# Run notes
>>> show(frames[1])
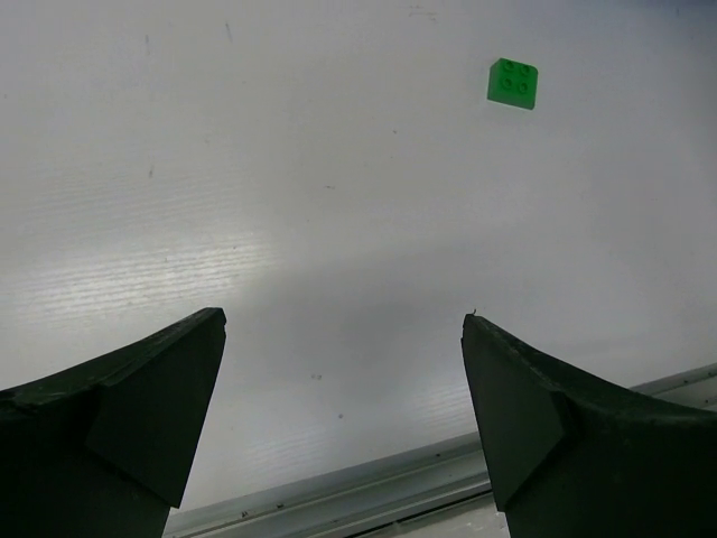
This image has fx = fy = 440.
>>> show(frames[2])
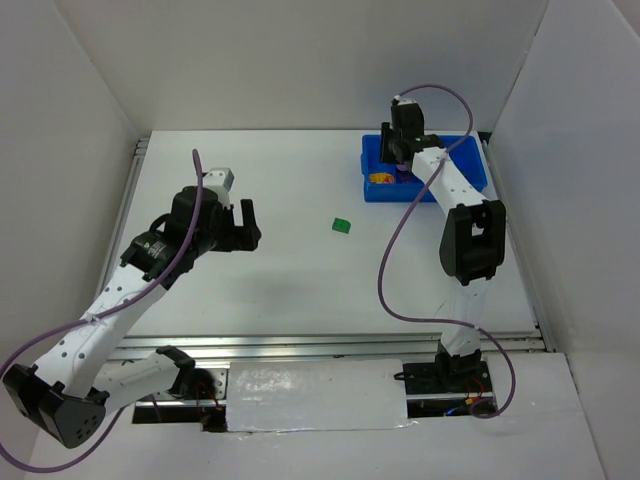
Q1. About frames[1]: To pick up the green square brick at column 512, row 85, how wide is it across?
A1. 4.4 cm.

